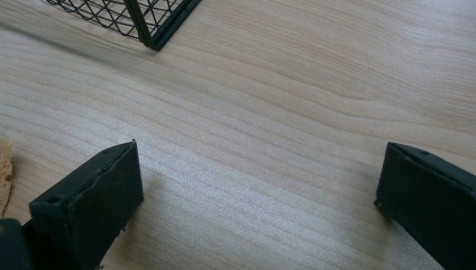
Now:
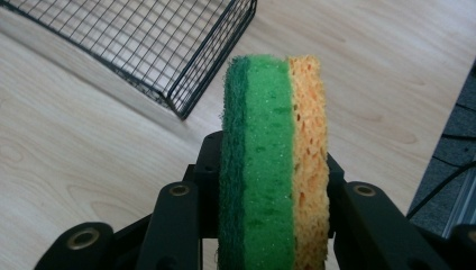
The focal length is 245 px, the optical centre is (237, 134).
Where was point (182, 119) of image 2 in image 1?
[154, 52]
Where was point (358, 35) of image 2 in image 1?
out of view
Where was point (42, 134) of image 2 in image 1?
out of view
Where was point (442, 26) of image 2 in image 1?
out of view
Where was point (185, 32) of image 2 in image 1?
out of view
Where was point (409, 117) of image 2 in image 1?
out of view
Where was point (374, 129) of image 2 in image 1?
out of view
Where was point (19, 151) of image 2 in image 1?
out of view
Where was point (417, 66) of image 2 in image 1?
out of view
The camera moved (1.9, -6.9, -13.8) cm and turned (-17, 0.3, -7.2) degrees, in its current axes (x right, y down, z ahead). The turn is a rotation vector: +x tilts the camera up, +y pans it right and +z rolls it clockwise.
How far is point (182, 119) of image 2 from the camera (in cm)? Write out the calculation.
Same point in image 1: (154, 52)
Lens distortion: small
With the camera's turn undone = (154, 52) rotated by (17, -0.3, 7.2) degrees = (156, -53)
Parallax in y = -53 - 119 = -172 px
Pixels from centre = -53 - 134 = -187 px
Depth = (focal length * move down - pixels from centre * move ahead) / parallax = (245 * (-6.9) - (-187) * (-13.8)) / (-172) = (-1690.5 - 2580.6) / (-172) = -4271.1 / (-172) = 24.8 cm
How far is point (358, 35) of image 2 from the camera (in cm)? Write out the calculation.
Same point in image 1: out of view, so can't triangulate
Depth by eye ~ 27.2 cm
